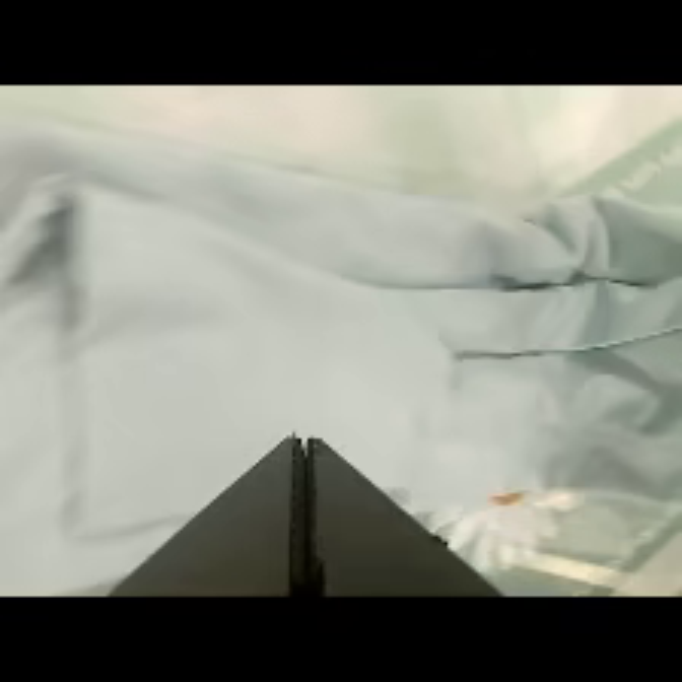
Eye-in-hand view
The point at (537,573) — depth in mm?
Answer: Around 447 mm
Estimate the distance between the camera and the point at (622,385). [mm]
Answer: Around 452 mm
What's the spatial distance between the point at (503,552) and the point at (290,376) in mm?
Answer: Around 186 mm
